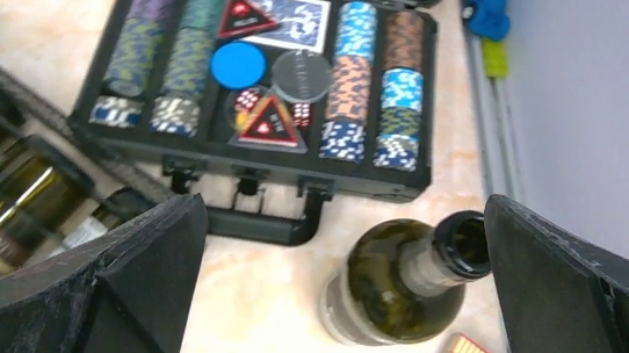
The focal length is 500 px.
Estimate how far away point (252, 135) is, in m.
0.47
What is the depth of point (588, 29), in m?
0.49
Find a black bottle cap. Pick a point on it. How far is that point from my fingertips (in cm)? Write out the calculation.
Where the fingertips would meet: pixel (340, 201), depth ≈ 14.9 cm
Black bottle cap: pixel (457, 233), depth ≈ 21.1 cm
Ahead = object depth - fingertip depth = 21.1 - 14.9 = 6.2 cm
Right of the fingertips ≈ 4.7 cm
Down from the fingertips ≈ 2.2 cm
Distance = √(ahead² + right² + down²) = √(6.2² + 4.7² + 2.2²) = 8.1 cm
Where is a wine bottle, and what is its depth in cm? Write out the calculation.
Location: (392, 294)
Edge pixels: (396, 219), (411, 343)
Size in the image = √((411 - 396)² + (343 - 219)²) = 125 px
Actual size ≈ 7.0 cm
Distance = focal length × actual size / size in the image = 500 × 7.0 / 125 = 28.0 cm
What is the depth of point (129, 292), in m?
0.10
